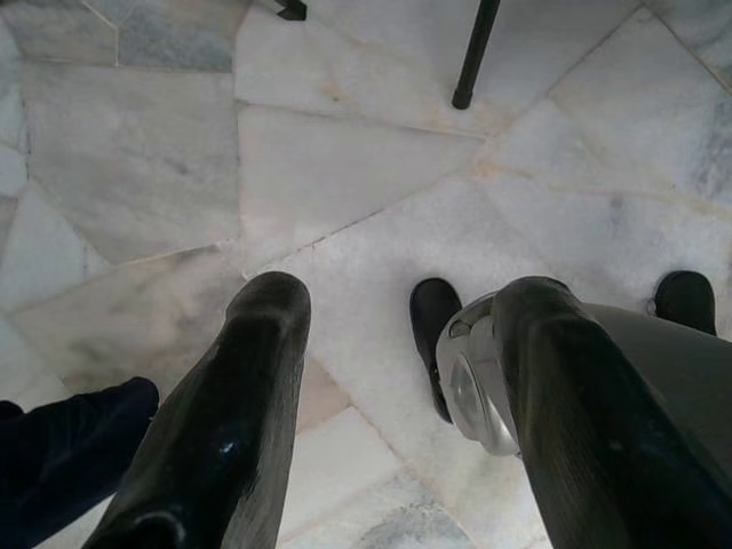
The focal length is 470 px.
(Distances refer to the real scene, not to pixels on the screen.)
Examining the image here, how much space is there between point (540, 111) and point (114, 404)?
0.64 m

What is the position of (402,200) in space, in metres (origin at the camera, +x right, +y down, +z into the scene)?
(0.040, -0.098, 0.621)

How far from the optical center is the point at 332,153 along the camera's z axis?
62.5 centimetres

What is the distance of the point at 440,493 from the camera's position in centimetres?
62.3

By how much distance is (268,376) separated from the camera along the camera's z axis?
2.63 inches

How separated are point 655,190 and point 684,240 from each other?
0.246 feet

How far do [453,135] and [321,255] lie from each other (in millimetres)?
236

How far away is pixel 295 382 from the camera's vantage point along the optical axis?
0.288 ft

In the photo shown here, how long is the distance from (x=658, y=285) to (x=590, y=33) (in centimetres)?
34.1

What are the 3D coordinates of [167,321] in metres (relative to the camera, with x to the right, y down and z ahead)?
(-0.284, 0.066, 0.647)

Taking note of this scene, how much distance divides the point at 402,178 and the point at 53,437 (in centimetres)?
49.1

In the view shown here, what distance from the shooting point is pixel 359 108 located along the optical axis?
62.2 centimetres

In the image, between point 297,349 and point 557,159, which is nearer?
point 297,349

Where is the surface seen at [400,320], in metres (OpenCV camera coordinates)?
(0.039, 0.062, 0.624)

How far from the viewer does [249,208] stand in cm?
63.4

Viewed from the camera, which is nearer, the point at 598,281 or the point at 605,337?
the point at 605,337

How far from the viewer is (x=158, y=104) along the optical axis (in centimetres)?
64.2

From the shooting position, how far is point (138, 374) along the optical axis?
652mm

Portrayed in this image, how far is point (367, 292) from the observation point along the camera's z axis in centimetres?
62.6

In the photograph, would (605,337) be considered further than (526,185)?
No

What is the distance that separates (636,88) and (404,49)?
0.31 metres
